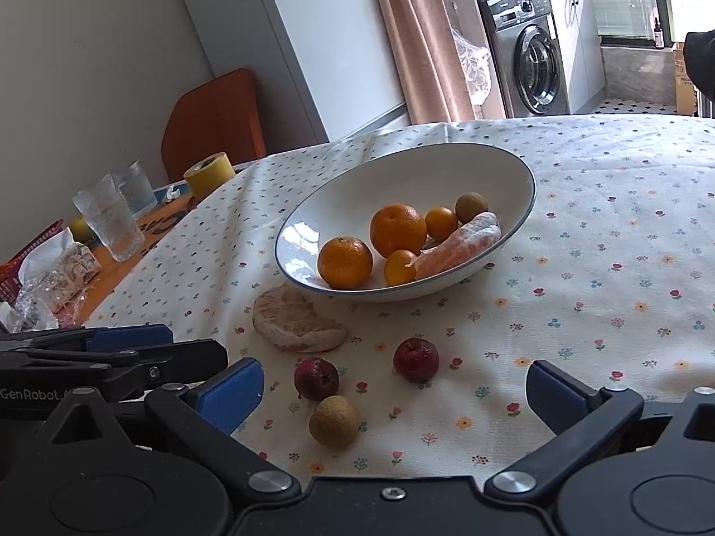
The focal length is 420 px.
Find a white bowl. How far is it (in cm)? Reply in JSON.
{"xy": [429, 176], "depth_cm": 38.0}
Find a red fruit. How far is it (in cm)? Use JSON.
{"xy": [416, 357], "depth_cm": 21.9}
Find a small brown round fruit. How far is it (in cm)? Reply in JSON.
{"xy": [336, 418], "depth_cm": 19.8}
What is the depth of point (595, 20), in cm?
207.8
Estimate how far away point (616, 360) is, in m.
0.193
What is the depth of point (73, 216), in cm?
106.0
